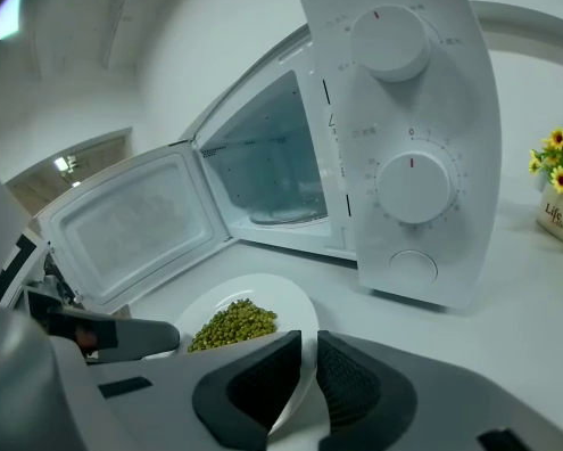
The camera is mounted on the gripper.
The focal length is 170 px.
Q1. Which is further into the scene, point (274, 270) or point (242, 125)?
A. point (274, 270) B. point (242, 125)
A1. B

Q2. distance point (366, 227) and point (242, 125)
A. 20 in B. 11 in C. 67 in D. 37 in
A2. B

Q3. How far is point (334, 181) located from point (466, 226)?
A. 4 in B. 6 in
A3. A

